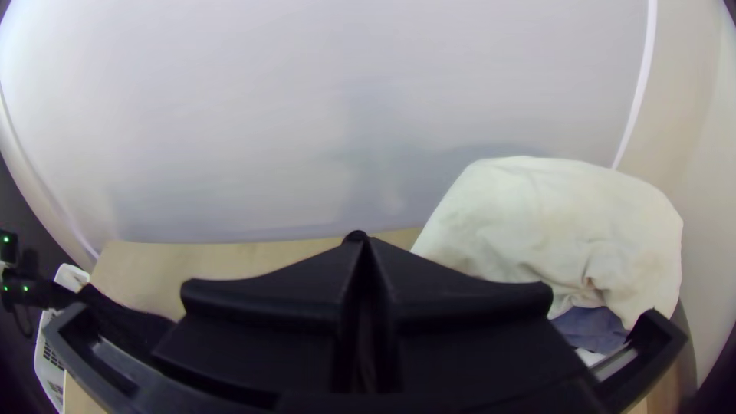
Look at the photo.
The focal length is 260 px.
Query: Range to point [501, 185]? Answer in a sentence.
Result: The camera sees point [501, 185] at a depth of 0.228 m.
Query: Is point [489, 244] at a shallower depth than point [274, 105]? (yes/no)
Result: Yes
Query: Let me know the depth of point [402, 136]. Answer in a sentence.
Result: From the lens, point [402, 136] is about 0.410 m away.
Query: What distance separates point [490, 248] from the camera? Answer in a sentence.
Result: The depth at point [490, 248] is 0.188 m.
Query: If I'm looking through this camera, how far away is point [165, 198]? Answer in a sentence.
Result: The depth at point [165, 198] is 0.468 m.
Query: What's the depth to point [251, 57]? Answer in a sentence.
Result: The camera sees point [251, 57] at a depth of 0.309 m.
Query: What distance is there between point [251, 57] and point [489, 244]? Answer in a sentence.
Result: The distance from point [251, 57] to point [489, 244] is 0.357 m.
